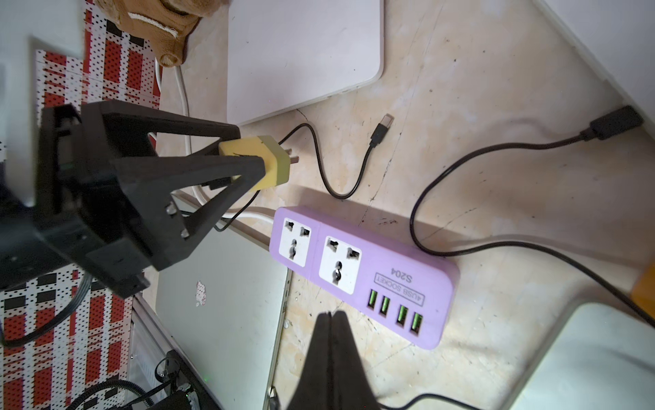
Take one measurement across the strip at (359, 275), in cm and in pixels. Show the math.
Physical span ≈ 15.5 cm
Endpoints: (270, 242), (449, 309)
Span in the image = √((449 − 270)² + (309 − 242)²) = 191 px
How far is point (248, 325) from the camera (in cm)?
27.0
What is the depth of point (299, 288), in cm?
24.4
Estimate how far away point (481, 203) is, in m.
0.154
